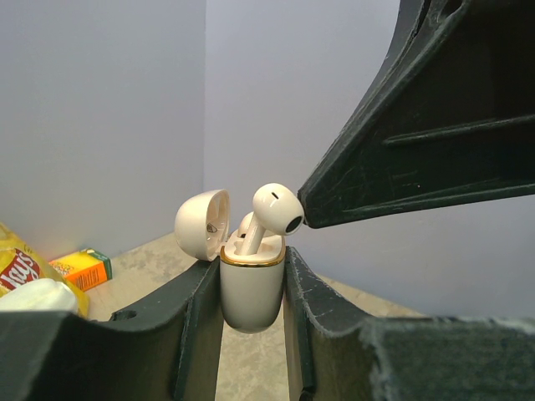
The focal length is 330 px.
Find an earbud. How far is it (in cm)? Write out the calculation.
Location: (279, 213)
Edge pixels: (252, 217), (296, 230)
Span in the image = sqrt((296 - 252)^2 + (230 - 217)^2) = 46 px
True span ≈ 1.5 cm
Depth = focal length * true span / span in the image = 330 * 1.5 / 46 = 10.8 cm
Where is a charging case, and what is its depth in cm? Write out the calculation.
Location: (252, 277)
Edge pixels: (201, 194), (277, 315)
Span in the image = sqrt((277 - 201)^2 + (315 - 194)^2) = 143 px
True span ≈ 5.0 cm
Depth = focal length * true span / span in the image = 330 * 5.0 / 143 = 11.5 cm
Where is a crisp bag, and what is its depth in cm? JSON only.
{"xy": [22, 266], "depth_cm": 45.1}
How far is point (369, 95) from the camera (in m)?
0.118
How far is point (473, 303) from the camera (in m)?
0.636
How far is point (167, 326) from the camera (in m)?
0.063
